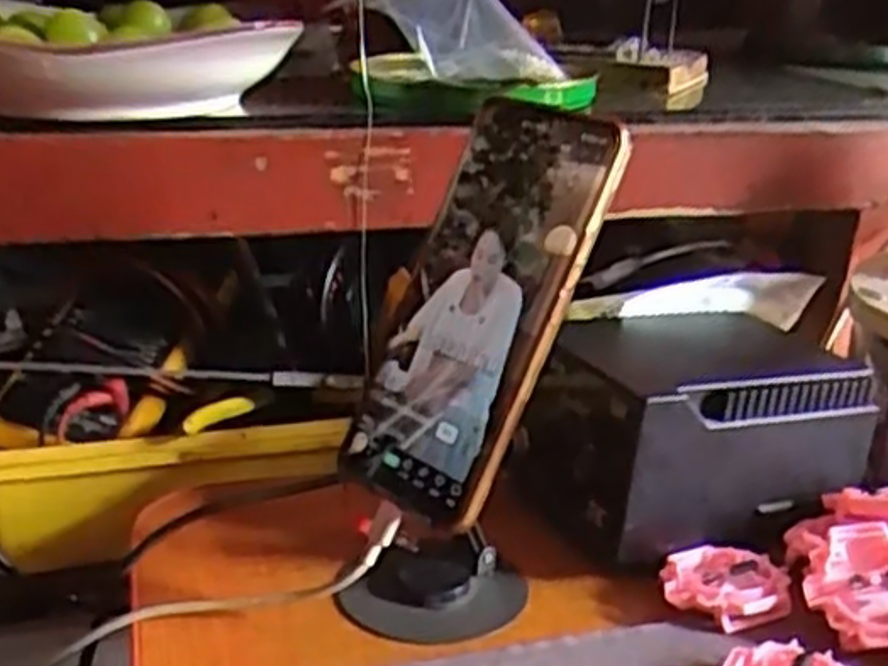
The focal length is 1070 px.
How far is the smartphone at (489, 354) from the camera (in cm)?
41.7
